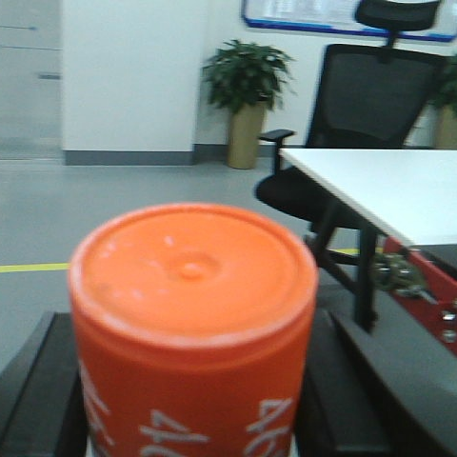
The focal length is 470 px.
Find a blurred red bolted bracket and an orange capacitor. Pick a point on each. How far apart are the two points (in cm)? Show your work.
Blurred red bolted bracket: pixel (442, 296), depth ≈ 70.9 cm
Orange capacitor: pixel (193, 315), depth ≈ 7.6 cm
Gap in the image plane ≈ 39.9 cm
Depth gap = 70.9 - 7.6 = 63.3 cm
Total distance = √(gap in the image plane² + depth gap²) = √(39.9² + 63.3²) = 74.8 cm
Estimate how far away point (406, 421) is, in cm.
7.2
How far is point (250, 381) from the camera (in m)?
0.07
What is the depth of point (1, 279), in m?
2.00
